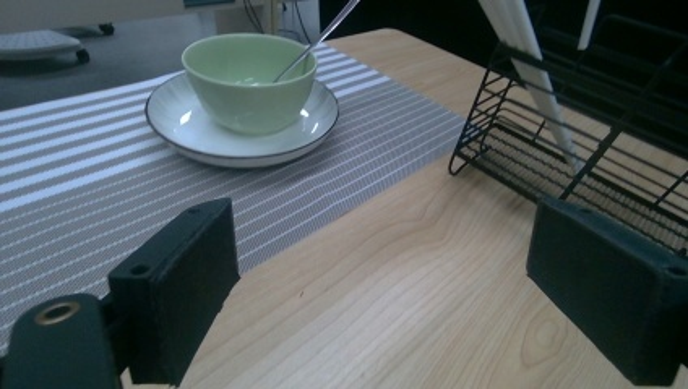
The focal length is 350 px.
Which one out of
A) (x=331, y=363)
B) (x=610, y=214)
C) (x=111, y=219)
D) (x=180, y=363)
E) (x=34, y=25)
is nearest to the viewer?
(x=180, y=363)

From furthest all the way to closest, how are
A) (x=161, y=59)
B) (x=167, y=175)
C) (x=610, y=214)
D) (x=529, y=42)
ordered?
(x=161, y=59), (x=610, y=214), (x=167, y=175), (x=529, y=42)

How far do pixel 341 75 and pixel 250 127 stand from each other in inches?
8.05

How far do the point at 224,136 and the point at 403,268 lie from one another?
20.7cm

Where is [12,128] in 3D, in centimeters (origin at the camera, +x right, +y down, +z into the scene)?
(-30.8, -6.1, 32.4)

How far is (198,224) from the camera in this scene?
3.08 inches

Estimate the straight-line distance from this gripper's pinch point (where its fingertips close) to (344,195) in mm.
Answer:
196

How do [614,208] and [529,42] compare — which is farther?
[614,208]

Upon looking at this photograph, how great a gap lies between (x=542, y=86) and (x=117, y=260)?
12.72 inches

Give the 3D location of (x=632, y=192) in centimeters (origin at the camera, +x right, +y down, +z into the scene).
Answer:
(27.9, -0.2, 33.9)

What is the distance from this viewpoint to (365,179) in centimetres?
32.8

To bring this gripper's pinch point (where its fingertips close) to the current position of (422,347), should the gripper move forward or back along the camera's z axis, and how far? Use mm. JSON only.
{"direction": "forward", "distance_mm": 104}

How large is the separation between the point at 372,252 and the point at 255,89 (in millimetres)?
159

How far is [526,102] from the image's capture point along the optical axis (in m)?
0.482

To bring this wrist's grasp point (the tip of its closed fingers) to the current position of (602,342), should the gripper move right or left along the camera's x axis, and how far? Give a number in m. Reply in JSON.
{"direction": "right", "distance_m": 0.045}

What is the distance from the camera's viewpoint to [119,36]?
5.953 feet

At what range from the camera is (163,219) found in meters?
0.267

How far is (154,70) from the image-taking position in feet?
5.226

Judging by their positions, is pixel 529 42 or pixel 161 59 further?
pixel 161 59

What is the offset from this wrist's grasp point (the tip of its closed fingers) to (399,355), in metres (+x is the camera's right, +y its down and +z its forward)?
(0.024, 0.090, 0.098)

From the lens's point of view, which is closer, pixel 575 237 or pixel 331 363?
pixel 575 237

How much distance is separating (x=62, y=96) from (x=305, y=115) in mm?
1496

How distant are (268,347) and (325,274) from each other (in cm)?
6.1

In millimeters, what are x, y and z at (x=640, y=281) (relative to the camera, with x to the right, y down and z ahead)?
(55, 16, 65)

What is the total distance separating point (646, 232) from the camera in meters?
0.311

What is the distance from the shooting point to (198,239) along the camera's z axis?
7.5 cm

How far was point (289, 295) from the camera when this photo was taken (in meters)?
0.233
